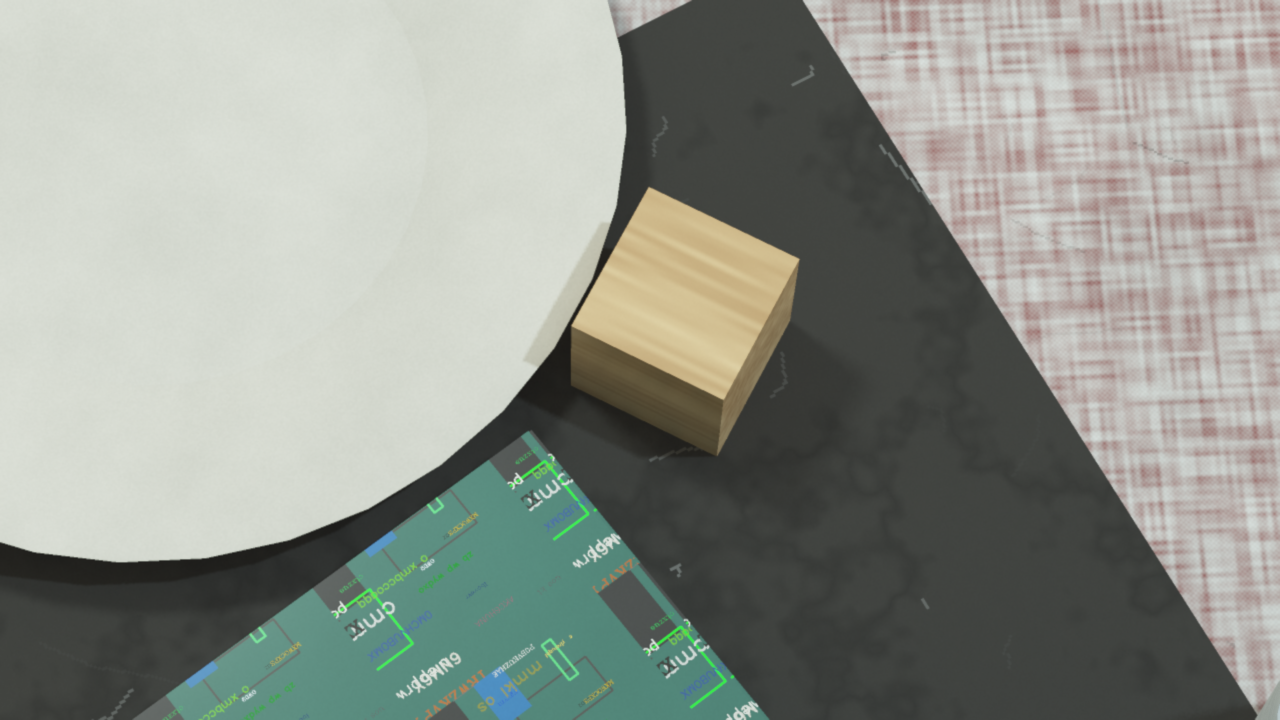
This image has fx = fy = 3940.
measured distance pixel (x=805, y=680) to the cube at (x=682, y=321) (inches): 3.8
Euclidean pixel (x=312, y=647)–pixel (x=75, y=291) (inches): 4.7
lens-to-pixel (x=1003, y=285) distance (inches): 40.5
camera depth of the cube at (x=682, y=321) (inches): 38.4
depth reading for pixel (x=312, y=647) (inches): 38.1
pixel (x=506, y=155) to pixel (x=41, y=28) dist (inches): 5.1
